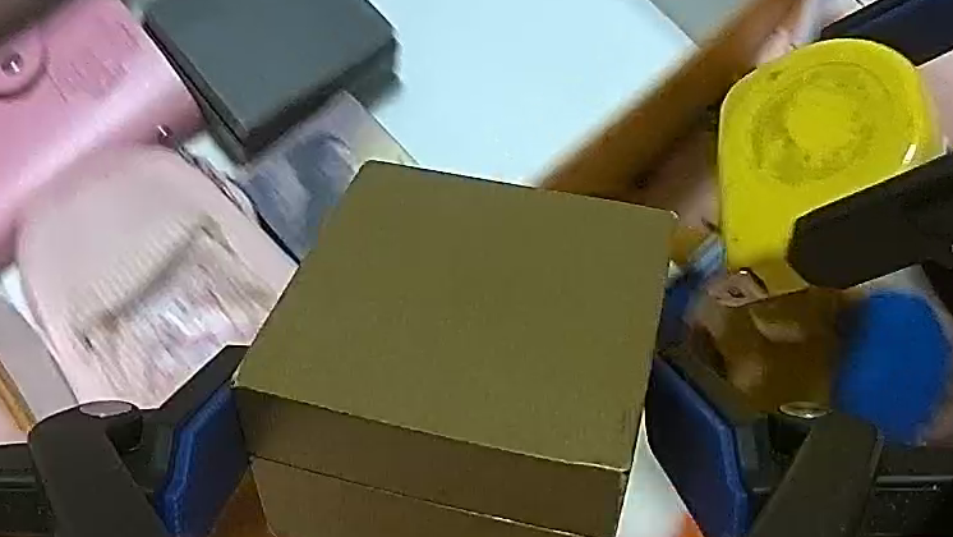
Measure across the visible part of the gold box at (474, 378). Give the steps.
True size ≈ 5.3 cm
Edges: (262, 330), (639, 416)
Apparent size = sqrt((639 - 262)^2 + (416 - 330)^2) = 387 px
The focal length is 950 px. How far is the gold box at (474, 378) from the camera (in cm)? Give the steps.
Distance from the camera = focal length * true size / apparent size = 950 * 5.3 / 387 = 13.0 cm
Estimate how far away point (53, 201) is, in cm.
31.5
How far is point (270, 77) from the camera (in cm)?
34.4
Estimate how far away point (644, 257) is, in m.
0.143
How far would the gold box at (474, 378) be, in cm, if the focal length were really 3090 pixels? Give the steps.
Distance from the camera = focal length * true size / apparent size = 3090 * 5.3 / 387 = 42.3 cm
